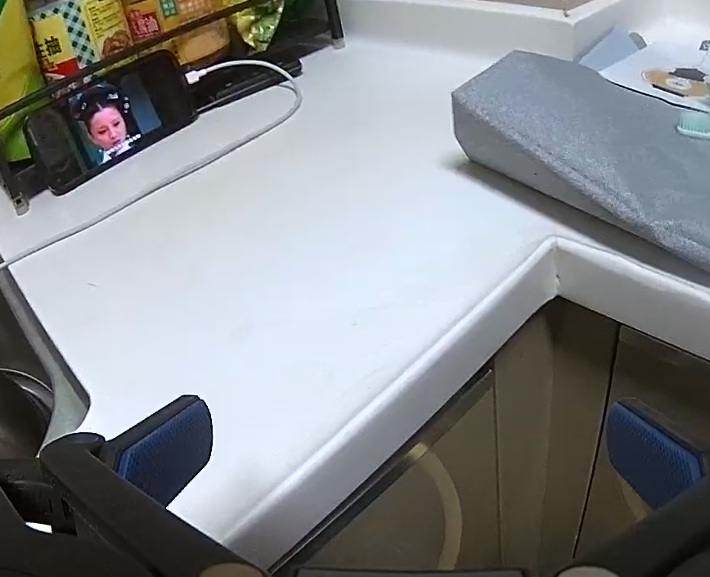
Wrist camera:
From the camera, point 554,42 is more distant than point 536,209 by 0.144 meters.
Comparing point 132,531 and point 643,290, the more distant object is point 643,290.
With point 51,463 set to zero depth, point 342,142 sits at 0.373 meters.
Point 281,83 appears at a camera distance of 0.592 meters.
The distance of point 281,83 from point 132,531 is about 0.573 meters.
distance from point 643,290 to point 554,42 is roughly 0.296 meters
